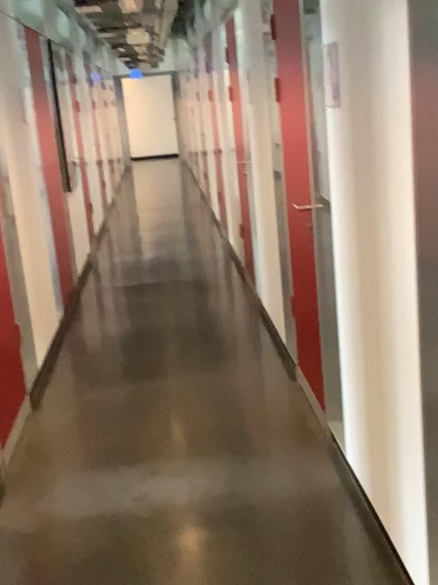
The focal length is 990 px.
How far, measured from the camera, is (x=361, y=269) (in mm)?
3118

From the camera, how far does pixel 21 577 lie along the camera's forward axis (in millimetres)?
3468

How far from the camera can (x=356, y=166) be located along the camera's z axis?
9.88ft

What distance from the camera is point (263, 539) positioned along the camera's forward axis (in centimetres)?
361

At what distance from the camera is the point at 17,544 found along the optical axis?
3750mm

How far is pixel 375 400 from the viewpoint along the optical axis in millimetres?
3238

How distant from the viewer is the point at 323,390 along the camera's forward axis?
4.66 meters

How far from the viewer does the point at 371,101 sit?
2.82 meters

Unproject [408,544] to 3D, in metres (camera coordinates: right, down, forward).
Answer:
(0.61, 0.81, 3.14)

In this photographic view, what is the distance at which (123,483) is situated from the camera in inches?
169
